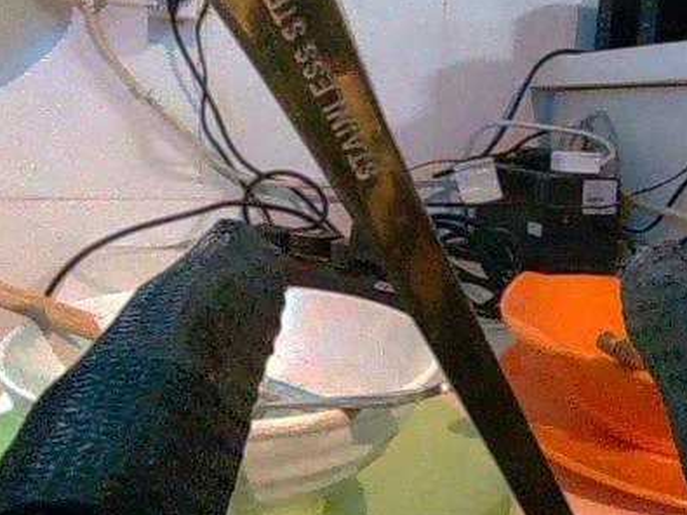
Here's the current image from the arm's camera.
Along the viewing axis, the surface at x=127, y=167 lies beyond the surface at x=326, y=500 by 18 inches.
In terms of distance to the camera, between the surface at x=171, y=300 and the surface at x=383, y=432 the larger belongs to the surface at x=383, y=432.
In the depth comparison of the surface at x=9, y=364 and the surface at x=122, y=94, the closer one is the surface at x=9, y=364.
